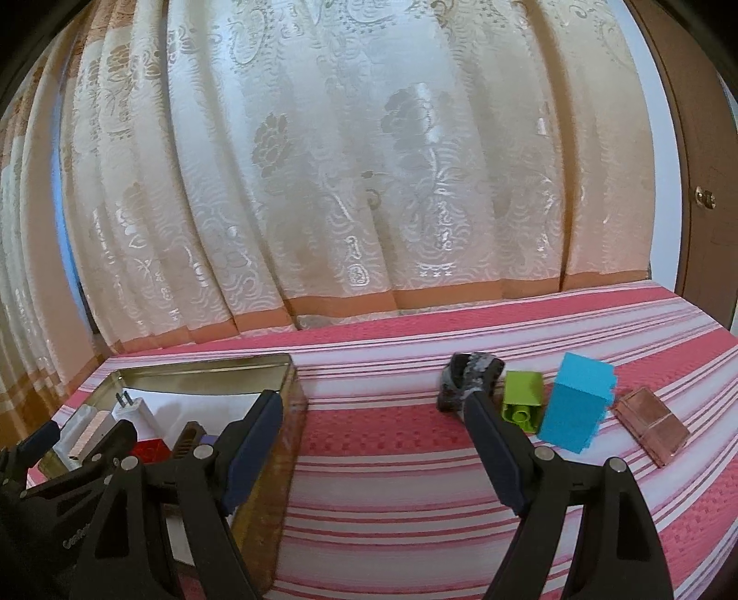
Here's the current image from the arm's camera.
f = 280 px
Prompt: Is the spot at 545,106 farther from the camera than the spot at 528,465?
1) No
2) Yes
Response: 2)

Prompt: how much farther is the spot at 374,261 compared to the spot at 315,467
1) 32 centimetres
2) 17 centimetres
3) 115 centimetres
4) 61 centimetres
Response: 2)

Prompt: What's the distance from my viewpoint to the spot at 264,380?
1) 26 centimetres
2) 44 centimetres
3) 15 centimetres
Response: 1)

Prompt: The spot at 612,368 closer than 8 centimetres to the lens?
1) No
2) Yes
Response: 1)

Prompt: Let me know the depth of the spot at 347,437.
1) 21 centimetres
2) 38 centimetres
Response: 1)

